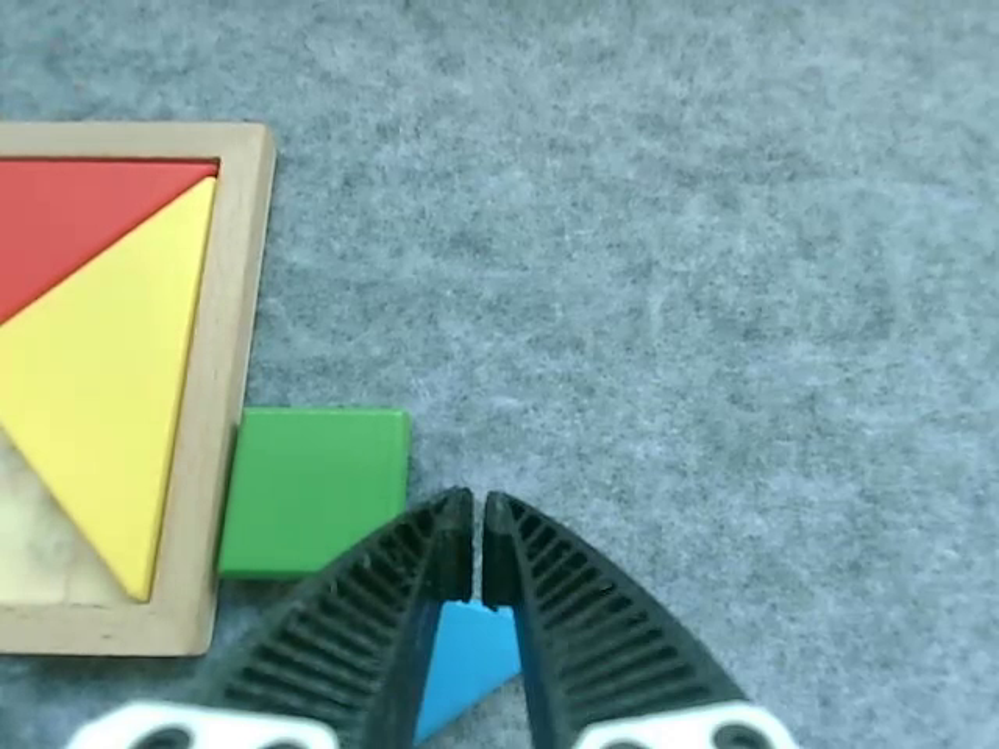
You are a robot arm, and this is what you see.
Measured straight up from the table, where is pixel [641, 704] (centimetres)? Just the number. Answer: 6.6
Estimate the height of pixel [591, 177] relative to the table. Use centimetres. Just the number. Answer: 0.0
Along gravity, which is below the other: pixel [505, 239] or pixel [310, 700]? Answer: pixel [505, 239]
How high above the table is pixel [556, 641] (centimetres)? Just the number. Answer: 6.0
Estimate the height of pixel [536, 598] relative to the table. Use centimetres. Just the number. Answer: 5.3
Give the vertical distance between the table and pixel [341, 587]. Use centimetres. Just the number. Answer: 5.3
